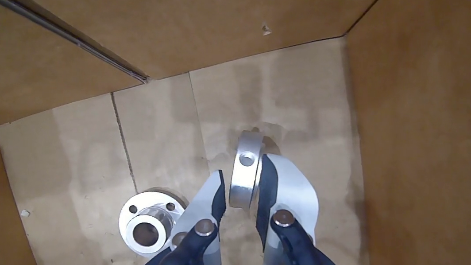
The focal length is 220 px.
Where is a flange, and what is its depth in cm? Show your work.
Pixel: (148, 228)
Opposite edges: (130, 248), (163, 191)
Size in pixels = √((163 - 130)² + (248 - 191)²) = 66 px
Real size ≈ 4.9 cm
Depth = focal length × real size / size in pixels = 220 × 4.9 / 66 = 16.3 cm
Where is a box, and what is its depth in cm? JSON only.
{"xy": [436, 148], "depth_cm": 9.4}
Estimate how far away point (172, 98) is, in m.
0.16
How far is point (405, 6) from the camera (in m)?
0.09
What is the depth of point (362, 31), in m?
0.13
